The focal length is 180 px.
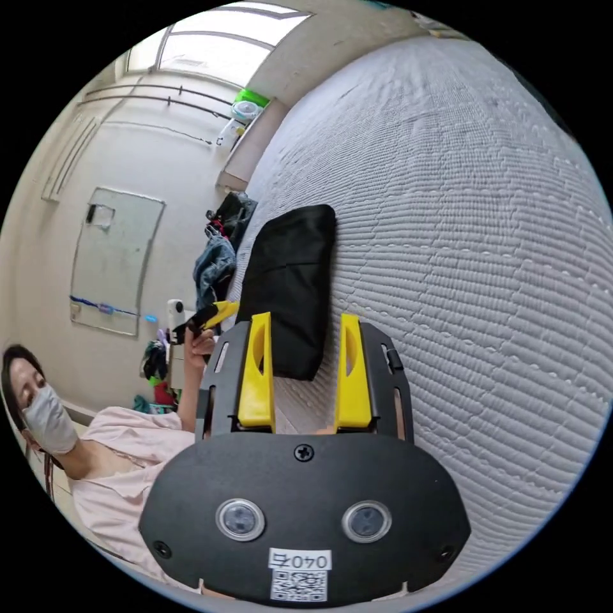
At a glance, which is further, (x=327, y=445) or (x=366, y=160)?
(x=366, y=160)

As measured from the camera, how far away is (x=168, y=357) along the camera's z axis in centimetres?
133.9

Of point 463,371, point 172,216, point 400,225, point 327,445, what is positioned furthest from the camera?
point 172,216

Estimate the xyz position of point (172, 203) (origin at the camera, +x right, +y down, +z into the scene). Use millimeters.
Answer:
(-1490, -1209, 1399)

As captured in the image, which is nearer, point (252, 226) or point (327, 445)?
point (327, 445)

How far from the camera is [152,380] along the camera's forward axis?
1.40 metres

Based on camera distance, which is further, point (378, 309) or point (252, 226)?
point (252, 226)

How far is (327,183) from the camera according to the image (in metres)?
0.33

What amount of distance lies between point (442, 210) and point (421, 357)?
157mm

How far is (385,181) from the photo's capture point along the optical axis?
0.21 metres

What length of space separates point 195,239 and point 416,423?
2.27 metres

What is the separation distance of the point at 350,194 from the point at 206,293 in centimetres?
72.8

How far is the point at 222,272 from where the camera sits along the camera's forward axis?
73.7 centimetres

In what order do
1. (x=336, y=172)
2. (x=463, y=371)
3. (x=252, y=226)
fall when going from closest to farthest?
1. (x=463, y=371)
2. (x=336, y=172)
3. (x=252, y=226)

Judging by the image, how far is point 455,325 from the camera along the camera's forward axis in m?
0.12

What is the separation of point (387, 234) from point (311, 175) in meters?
0.35

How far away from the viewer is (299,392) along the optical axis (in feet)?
0.89

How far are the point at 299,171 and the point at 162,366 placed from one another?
6.643ft

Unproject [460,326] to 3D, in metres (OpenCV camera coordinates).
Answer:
(0.129, 0.011, 0.119)

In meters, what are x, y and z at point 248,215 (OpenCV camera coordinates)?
(-0.314, -0.515, 0.828)

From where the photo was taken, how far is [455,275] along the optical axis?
5.00 inches

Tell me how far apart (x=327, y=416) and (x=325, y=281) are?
18.2cm

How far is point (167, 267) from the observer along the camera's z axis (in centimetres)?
158.6
